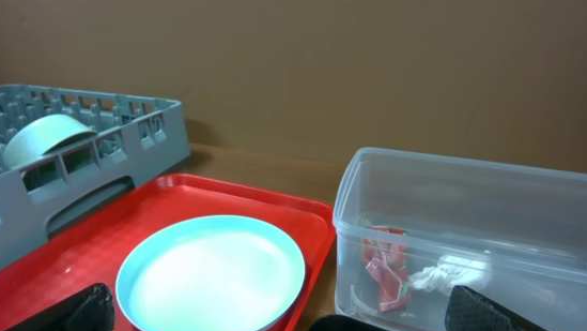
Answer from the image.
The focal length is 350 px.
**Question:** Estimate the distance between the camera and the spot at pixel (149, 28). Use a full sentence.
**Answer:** The spot at pixel (149, 28) lies at roughly 652mm from the camera.

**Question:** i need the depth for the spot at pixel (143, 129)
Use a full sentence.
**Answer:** Along the camera's viewing axis, the spot at pixel (143, 129) is 549mm out.

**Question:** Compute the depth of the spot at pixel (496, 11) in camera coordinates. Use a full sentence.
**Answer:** From the viewpoint of this photo, the spot at pixel (496, 11) is 479mm away.

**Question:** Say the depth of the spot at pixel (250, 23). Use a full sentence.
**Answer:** The distance from the camera to the spot at pixel (250, 23) comes out to 588mm.

